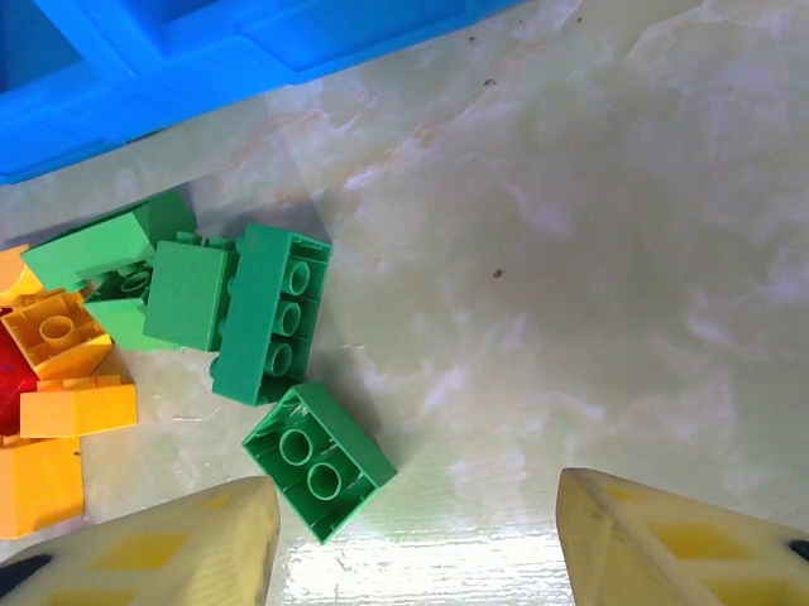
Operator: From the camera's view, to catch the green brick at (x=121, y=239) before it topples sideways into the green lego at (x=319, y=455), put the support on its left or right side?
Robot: right
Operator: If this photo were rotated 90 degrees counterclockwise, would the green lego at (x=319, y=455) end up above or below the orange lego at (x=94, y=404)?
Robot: above
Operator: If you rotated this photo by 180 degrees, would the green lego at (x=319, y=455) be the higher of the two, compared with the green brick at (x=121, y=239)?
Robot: yes
